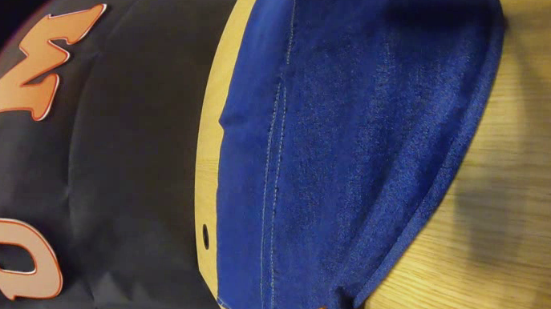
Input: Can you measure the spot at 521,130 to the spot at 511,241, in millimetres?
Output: 46 mm
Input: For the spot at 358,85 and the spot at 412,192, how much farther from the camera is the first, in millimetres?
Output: 35 mm
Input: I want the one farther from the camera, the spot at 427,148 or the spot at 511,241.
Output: the spot at 427,148
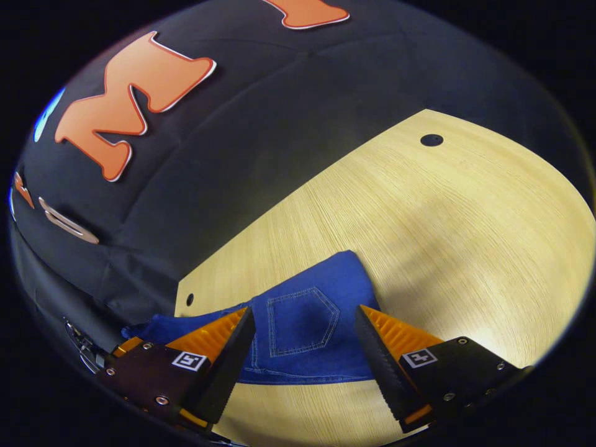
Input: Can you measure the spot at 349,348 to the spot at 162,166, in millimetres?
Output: 493 mm
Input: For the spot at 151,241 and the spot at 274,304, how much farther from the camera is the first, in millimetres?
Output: 203 mm
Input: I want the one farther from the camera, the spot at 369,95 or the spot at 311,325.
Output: the spot at 369,95
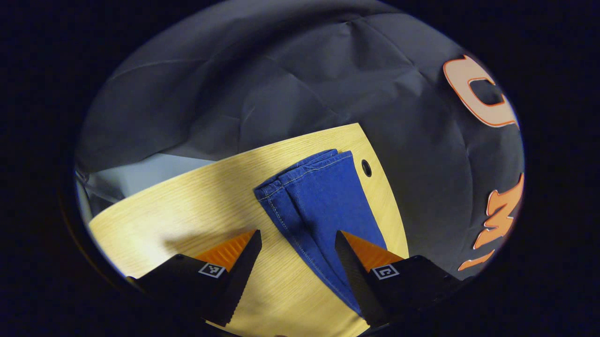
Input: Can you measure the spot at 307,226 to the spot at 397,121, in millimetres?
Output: 411 mm
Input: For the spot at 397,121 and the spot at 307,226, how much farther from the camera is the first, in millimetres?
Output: 157 mm
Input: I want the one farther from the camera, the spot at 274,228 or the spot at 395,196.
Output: the spot at 395,196
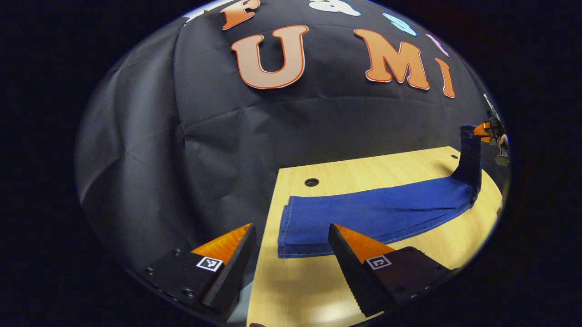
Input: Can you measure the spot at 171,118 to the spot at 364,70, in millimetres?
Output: 708 mm
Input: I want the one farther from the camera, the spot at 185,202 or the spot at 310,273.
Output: the spot at 185,202
